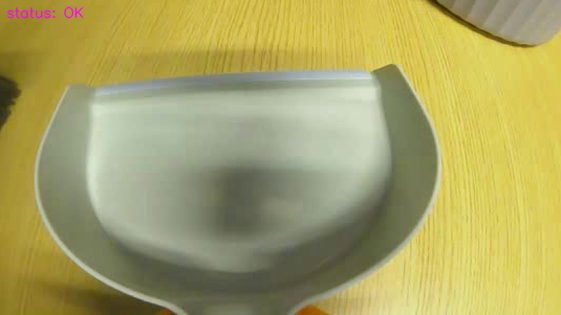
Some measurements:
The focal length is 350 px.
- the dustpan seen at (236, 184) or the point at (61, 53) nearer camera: the dustpan seen at (236, 184)
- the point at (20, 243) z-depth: 0.171 m
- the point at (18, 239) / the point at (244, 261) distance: 0.162 m
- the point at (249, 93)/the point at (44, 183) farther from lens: the point at (249, 93)
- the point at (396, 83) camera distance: 0.174 m
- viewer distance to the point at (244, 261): 0.155 m
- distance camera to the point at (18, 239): 0.172 m
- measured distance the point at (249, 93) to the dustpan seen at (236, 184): 0.058 m
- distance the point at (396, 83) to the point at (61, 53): 0.280 m
